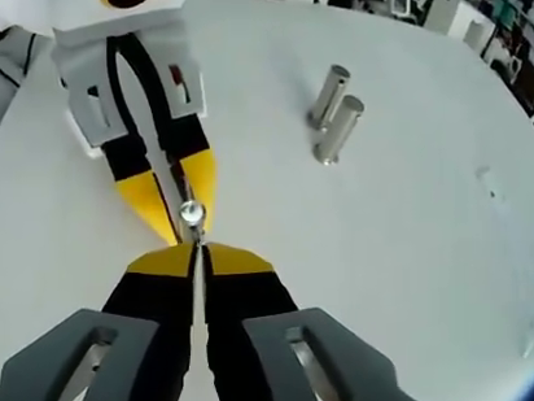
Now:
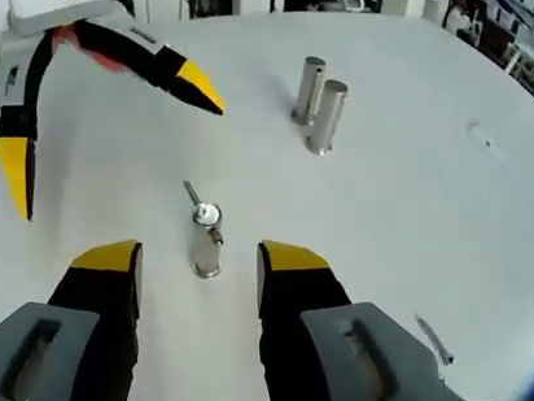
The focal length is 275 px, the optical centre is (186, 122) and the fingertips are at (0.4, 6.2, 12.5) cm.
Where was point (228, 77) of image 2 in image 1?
[255, 62]
